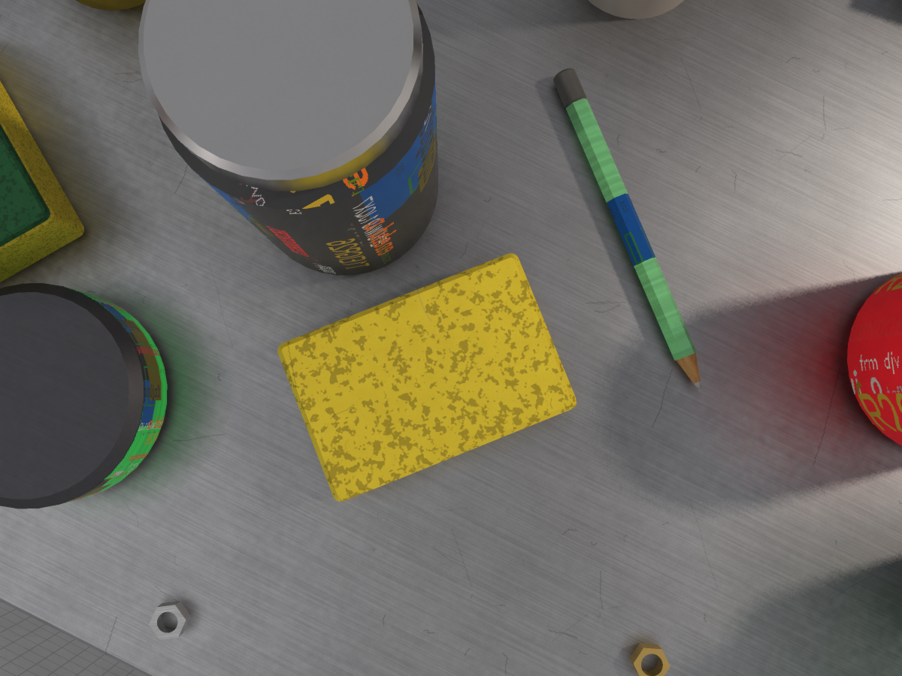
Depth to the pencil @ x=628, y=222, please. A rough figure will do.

34 cm

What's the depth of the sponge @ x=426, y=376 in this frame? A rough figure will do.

31 cm

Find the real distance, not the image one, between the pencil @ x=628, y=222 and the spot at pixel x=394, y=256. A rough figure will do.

10 cm

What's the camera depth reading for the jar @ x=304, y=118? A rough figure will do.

20 cm

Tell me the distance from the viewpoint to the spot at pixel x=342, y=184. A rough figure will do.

22 cm

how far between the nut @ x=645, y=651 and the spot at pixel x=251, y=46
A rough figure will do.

27 cm

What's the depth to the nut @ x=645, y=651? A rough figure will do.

33 cm

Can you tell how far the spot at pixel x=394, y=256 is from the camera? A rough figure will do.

33 cm

